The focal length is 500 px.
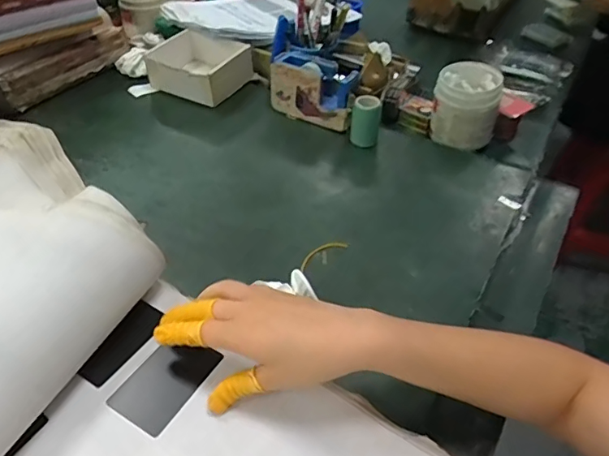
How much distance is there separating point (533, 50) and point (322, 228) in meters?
0.582

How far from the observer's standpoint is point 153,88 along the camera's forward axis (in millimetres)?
814

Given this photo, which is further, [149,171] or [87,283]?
[149,171]

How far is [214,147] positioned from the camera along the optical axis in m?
0.713

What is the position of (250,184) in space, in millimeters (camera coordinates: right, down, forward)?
(-72, -58, 658)

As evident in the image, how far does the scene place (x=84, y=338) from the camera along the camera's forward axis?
0.381 m

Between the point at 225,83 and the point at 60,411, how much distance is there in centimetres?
54.0

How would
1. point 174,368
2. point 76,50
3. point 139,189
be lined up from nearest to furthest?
point 174,368 → point 139,189 → point 76,50

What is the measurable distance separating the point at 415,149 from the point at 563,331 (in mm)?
957

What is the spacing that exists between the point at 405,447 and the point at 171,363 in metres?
0.203

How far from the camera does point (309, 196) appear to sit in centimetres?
63.8

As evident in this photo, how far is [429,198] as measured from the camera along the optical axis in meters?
0.618

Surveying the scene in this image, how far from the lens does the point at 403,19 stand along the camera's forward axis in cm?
104.7

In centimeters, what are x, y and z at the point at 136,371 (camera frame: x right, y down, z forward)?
(-14.1, 12.0, 41.5)

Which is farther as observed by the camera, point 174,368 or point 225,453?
point 174,368

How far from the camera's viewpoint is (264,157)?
0.706m

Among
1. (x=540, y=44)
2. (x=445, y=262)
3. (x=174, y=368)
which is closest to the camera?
(x=174, y=368)

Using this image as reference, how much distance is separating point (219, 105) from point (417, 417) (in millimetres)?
560

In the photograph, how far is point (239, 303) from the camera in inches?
15.42

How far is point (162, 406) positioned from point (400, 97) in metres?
0.583

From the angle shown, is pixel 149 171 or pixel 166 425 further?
pixel 149 171

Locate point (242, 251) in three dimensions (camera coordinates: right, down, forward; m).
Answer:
(-0.073, 0.027, 0.583)

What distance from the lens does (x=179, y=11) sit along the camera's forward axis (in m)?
0.888
